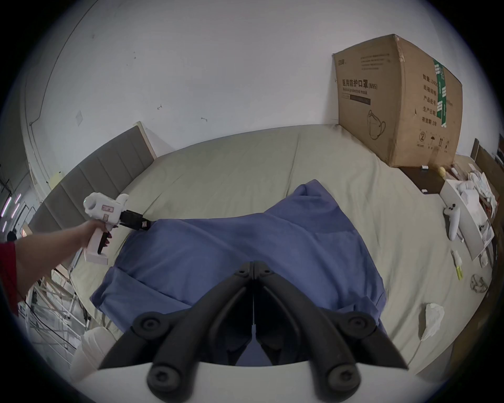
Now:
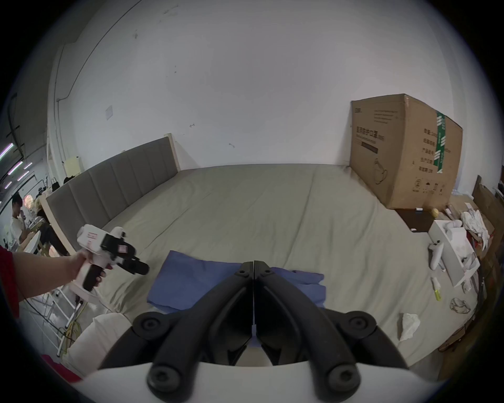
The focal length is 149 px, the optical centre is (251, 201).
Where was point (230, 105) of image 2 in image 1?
[196, 77]
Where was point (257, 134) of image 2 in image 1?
[230, 102]
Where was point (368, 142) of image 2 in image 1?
[357, 94]
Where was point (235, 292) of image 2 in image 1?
on the gripper
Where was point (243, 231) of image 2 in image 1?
[215, 212]
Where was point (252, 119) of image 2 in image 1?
[222, 87]
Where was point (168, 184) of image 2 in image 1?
[144, 174]
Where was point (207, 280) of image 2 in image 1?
[173, 282]
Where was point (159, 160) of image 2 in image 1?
[132, 152]
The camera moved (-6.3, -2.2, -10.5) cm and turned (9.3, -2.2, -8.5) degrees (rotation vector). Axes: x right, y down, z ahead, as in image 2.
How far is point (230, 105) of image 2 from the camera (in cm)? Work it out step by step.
In image 1: (196, 77)
Lens distortion: too large to triangulate
Depth ~ 95.6 cm
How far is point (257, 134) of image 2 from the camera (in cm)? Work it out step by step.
In image 1: (230, 102)
Lens distortion: too large to triangulate
Depth ~ 103.9 cm
